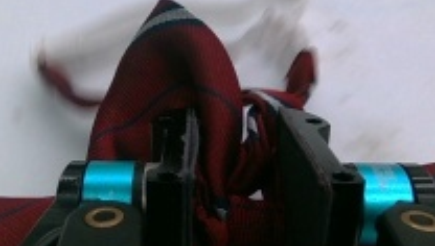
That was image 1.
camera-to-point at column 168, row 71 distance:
11.1 centimetres
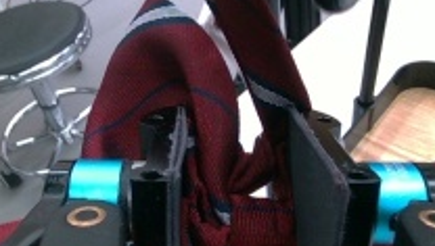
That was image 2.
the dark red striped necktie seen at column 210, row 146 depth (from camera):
10.3 centimetres
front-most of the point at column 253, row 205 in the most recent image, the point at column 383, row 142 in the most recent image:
the point at column 253, row 205 in the most recent image
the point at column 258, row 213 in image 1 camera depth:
9.9 centimetres
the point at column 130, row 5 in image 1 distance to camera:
18.1 centimetres
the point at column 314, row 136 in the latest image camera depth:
9.3 centimetres
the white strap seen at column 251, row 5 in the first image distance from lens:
18.5 centimetres
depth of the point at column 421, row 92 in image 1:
16.2 centimetres
